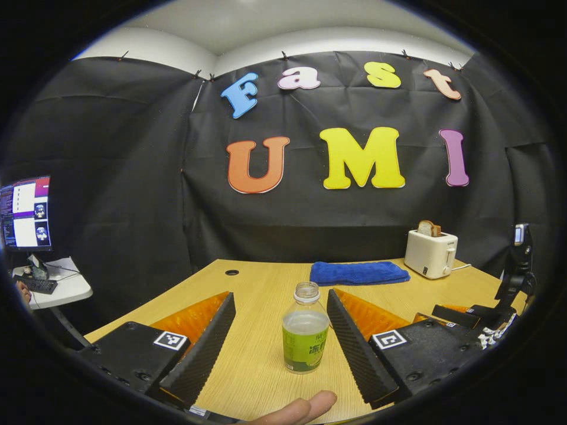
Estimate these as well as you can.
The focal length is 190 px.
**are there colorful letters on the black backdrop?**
yes, there are colorful letters hung on it.

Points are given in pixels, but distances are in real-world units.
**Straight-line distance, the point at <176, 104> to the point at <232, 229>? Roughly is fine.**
~83cm

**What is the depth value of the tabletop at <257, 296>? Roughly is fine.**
Its depth is about 46cm.

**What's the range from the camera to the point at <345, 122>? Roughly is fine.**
Estimated at 67cm.

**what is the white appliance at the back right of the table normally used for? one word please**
toasting

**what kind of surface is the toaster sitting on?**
a light wooden table

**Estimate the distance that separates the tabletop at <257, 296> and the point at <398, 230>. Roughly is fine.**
That's roughly 58cm.

